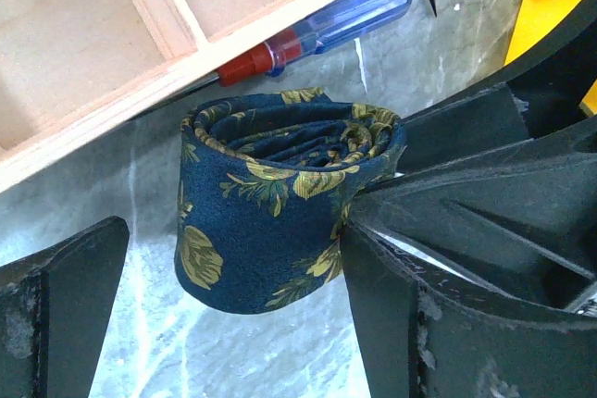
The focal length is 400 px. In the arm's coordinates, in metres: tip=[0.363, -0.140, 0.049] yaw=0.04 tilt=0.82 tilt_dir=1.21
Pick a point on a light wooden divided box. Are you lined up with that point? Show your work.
Light wooden divided box: pixel (24, 46)
Where the gripper would land if lowered straight down: (231, 225)
Gap right in the picture: about -0.067 m
Gap up in the picture: about 0.065 m
Picture right, in the arm's axes = (cos(yaw), sin(yaw)) = (cos(0.04), sin(0.04)) = (0.999, 0.040)
Picture up, in the arm's axes = (-sin(yaw), cos(yaw)) = (-0.040, 0.999)
Move = gap right * picture right + gap up * picture up = -0.067 * (0.999, 0.040) + 0.065 * (-0.040, 0.999) = (-0.070, 0.062) m
Goal = tip + move = (0.363, -0.140) + (-0.070, 0.062) = (0.293, -0.078) m
Distance to move = sqrt((-0.070)^2 + 0.062^2) = 0.094 m
Lined up (within 0.02 m)? 0.094 >= 0.02, so no
